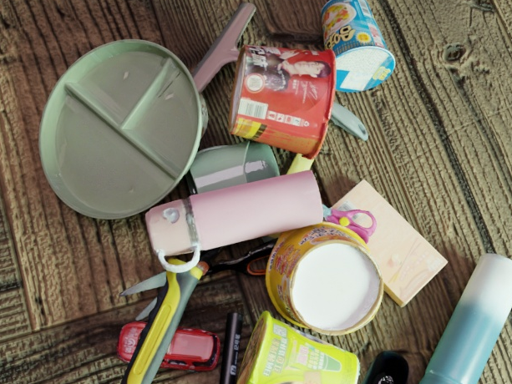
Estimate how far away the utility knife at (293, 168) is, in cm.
100.9
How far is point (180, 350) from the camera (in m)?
0.882
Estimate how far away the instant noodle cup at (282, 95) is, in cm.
93.0
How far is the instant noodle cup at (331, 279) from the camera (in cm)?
90.4
